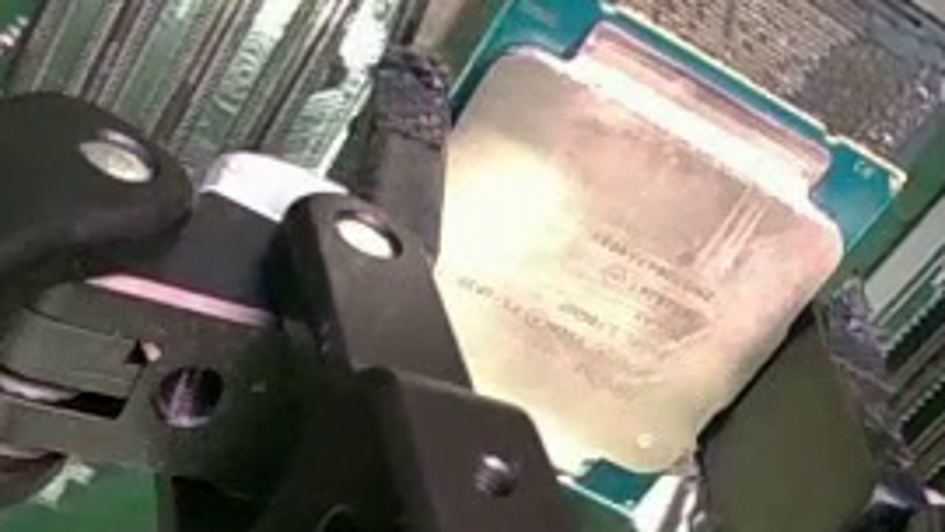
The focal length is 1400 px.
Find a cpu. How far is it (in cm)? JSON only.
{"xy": [638, 243], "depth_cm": 14.3}
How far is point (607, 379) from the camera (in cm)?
15.3
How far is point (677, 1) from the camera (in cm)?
16.6
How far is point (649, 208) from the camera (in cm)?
14.1
